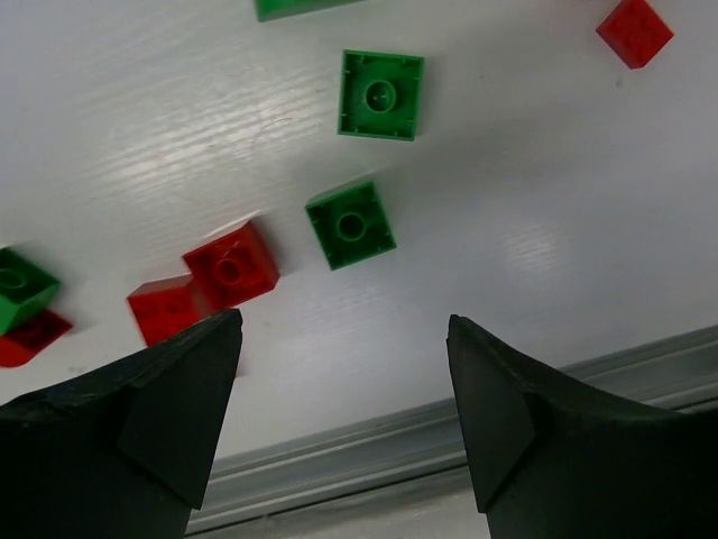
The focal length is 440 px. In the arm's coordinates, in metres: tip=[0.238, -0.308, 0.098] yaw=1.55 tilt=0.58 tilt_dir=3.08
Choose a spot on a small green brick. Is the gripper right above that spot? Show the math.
Small green brick: pixel (28, 289)
Spot straight below the gripper: (343, 275)
Gap right in the image ≈ -0.154 m
Gap up in the image ≈ -0.011 m
Image right, in the arm's axes = (cos(yaw), sin(yaw)) = (cos(1.55), sin(1.55)) = (0.021, 1.000)
Image up, in the arm's axes = (-sin(yaw), cos(yaw)) = (-1.000, 0.021)
Move = gap right × image right + gap up × image up = -0.154 × (0.021, 1.000) + (-0.011) × (-1.000, 0.021) = (0.008, -0.154) m
Target = tip + move = (0.238, -0.308) + (0.008, -0.154) = (0.246, -0.462) m
Length of the move = √(0.008² + (-0.154)²) = 0.154 m
Lined up (within 0.02 m)? 0.154 ≥ 0.02, so no
